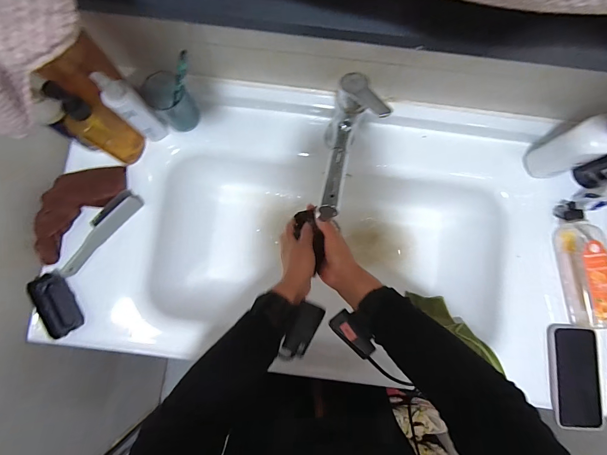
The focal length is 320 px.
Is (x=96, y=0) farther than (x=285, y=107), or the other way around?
(x=285, y=107)

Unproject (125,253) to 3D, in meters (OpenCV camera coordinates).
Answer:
(-0.324, 0.047, 0.590)

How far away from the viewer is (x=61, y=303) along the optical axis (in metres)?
0.562

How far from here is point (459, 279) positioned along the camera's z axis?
0.672m

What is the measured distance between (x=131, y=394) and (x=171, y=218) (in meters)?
0.686

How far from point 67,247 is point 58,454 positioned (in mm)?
521

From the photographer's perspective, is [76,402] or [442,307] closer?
[442,307]

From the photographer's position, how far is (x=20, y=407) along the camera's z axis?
0.620 meters

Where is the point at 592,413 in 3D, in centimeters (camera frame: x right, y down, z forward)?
(47.6, 30.7, 53.7)

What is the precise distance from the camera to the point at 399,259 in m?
0.733

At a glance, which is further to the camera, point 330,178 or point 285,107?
point 285,107

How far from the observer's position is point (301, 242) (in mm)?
525

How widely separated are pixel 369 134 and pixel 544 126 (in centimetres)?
30.6

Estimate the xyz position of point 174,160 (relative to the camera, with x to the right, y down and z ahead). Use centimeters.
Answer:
(-24.6, -12.8, 61.9)

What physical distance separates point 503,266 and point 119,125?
0.726 meters

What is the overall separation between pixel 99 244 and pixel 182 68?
1.104ft

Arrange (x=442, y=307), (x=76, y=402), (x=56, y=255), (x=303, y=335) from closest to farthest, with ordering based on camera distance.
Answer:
(x=303, y=335)
(x=56, y=255)
(x=442, y=307)
(x=76, y=402)

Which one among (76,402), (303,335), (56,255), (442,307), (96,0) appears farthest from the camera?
(76,402)

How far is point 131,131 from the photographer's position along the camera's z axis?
0.576 meters

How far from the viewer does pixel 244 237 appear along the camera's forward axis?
71.8 cm

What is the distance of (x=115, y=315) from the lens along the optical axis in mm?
581

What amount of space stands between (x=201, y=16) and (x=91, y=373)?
87.1 centimetres

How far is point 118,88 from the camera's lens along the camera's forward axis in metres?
0.474
